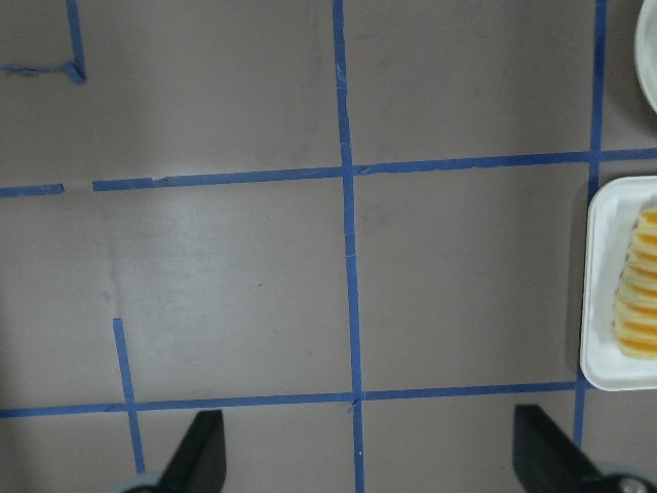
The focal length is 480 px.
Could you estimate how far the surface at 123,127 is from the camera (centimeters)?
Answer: 45.4 cm or so.
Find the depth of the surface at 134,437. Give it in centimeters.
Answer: I'd say 52.6 cm.
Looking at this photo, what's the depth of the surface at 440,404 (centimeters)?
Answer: Close to 51.2 cm.
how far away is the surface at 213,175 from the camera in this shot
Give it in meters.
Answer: I'd say 0.463 m.
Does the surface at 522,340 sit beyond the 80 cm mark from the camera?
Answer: No
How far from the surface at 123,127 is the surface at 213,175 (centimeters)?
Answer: They're about 9.4 cm apart.
